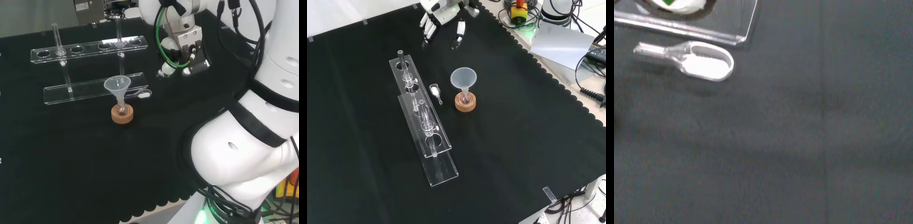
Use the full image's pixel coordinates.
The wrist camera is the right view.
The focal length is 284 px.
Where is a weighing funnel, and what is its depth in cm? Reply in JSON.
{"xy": [703, 63], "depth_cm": 30.2}
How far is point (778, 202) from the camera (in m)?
0.241
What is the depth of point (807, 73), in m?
0.324
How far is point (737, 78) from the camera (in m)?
0.307
